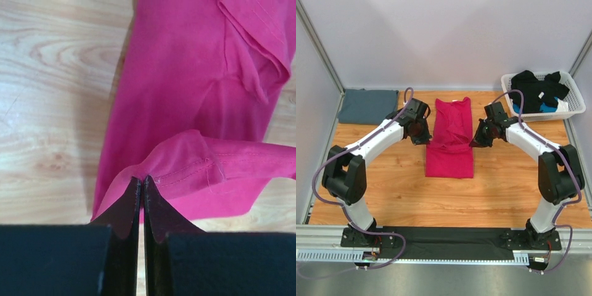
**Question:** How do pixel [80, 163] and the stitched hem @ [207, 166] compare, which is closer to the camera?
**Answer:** stitched hem @ [207, 166]

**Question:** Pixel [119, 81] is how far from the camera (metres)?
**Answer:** 0.220

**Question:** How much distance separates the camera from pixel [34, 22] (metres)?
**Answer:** 0.182

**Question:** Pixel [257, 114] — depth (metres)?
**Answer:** 0.277

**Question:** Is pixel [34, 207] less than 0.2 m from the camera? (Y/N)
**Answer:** N.

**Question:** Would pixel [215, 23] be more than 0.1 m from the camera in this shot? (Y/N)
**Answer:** Y.

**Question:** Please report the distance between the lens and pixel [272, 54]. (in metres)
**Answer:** 0.228

